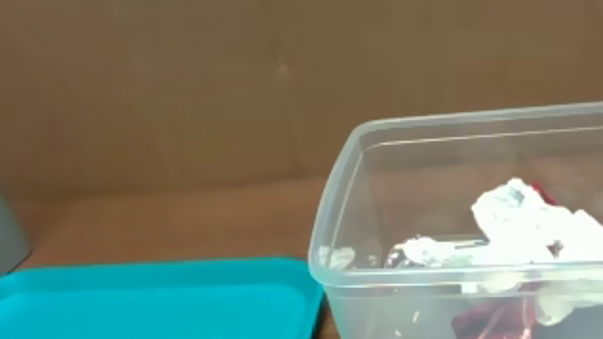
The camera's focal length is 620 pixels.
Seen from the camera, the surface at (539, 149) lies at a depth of four hundred five millimetres.
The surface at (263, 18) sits five hundred eighty-nine millimetres from the camera.
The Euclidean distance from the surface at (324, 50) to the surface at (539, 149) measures two hundred fifty millimetres.
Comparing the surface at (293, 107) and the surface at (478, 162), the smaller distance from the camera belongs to the surface at (478, 162).
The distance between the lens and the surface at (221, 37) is six hundred four millimetres.
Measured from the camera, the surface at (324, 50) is five hundred ninety millimetres away.
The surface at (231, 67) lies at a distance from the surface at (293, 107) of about seventy-one millimetres.
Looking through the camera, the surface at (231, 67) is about six hundred sixteen millimetres away.
